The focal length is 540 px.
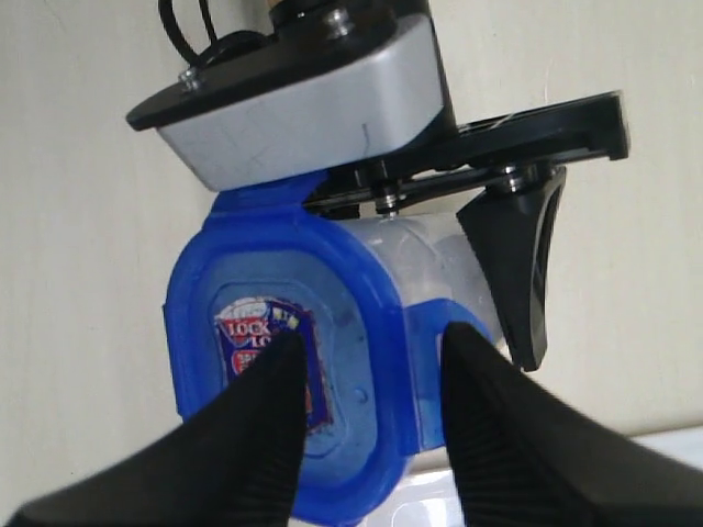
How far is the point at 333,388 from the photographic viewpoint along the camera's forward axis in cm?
14.0

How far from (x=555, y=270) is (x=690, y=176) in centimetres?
9.7

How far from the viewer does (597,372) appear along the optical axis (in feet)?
1.042

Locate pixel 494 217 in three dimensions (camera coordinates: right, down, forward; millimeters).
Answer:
(39, -6, 148)

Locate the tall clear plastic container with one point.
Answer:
(422, 269)

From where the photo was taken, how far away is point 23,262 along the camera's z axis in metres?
0.302

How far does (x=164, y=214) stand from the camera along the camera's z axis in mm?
306

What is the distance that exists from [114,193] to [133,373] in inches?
3.99

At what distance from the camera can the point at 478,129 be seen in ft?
0.471

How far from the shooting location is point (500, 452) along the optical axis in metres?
0.075

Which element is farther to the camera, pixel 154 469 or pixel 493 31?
pixel 493 31

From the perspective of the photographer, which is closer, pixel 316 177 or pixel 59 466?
pixel 316 177

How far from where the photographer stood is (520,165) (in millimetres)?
143

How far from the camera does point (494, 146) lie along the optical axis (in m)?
0.141

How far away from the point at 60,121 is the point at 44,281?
0.293ft

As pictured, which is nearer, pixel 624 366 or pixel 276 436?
pixel 276 436

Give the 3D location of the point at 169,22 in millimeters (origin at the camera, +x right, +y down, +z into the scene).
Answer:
(-100, -121, 303)

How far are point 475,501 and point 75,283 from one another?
0.276m
